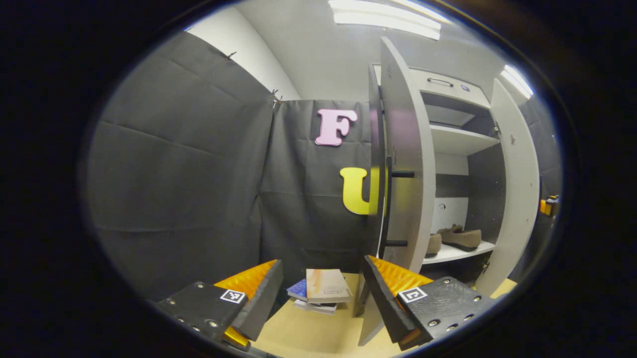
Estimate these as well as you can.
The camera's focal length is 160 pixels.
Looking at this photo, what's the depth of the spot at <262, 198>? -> roughly 106.3 cm
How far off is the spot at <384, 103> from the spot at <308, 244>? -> roughly 101.0 cm
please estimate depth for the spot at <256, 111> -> roughly 100.3 cm
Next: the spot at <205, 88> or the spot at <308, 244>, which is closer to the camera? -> the spot at <205, 88>
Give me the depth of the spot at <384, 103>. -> roughly 39.8 cm
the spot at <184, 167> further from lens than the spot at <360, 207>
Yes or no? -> no
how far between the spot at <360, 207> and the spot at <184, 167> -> roughly 104.7 cm
